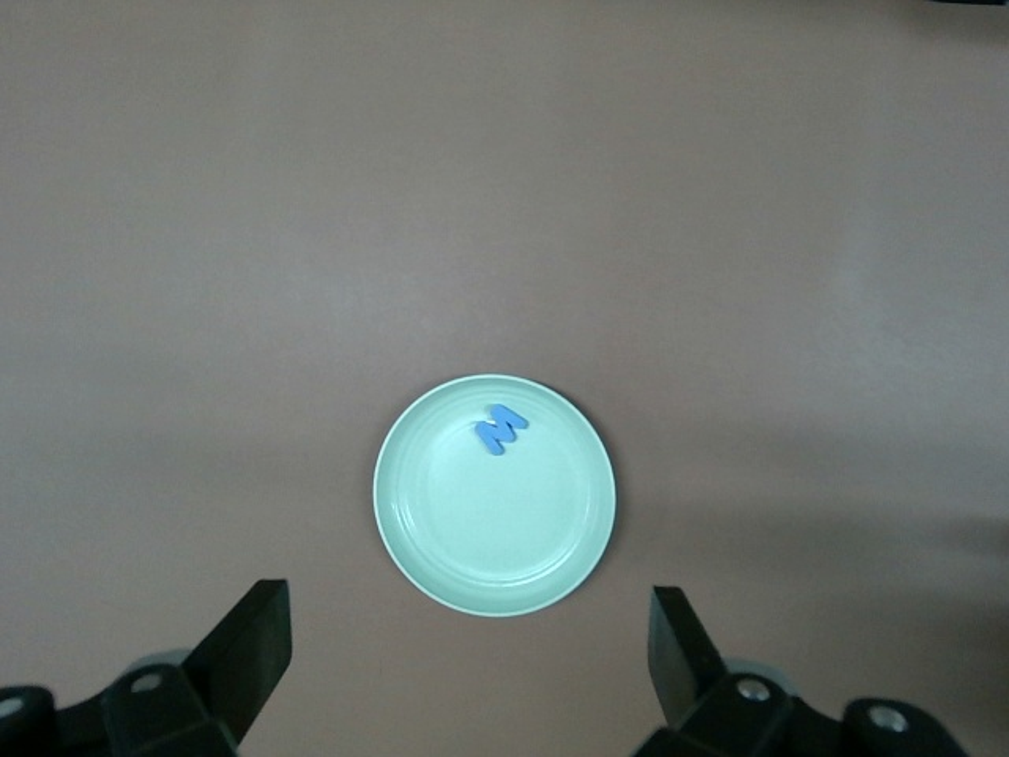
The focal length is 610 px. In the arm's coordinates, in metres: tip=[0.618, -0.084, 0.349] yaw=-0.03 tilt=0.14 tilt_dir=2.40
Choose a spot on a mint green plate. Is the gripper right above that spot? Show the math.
Mint green plate: pixel (495, 532)
Spot straight below the gripper: (542, 459)
Gap right in the image ≈ -0.041 m
Gap up in the image ≈ -0.062 m
Image right, in the arm's axes = (cos(yaw), sin(yaw)) = (cos(-0.03), sin(-0.03)) = (1.000, -0.030)
Image up, in the arm's axes = (-sin(yaw), cos(yaw)) = (0.030, 1.000)
Move = gap right · image right + gap up · image up = -0.041 · (1.000, -0.030) + (-0.062) · (0.030, 1.000) = (-0.043, -0.061) m
Target = tip + move = (0.618, -0.084) + (-0.043, -0.061) = (0.575, -0.145) m
Length of the move = √((-0.043)² + (-0.061)²) = 0.075 m
Lined up (within 0.02 m)? 0.075 ≥ 0.02, so no
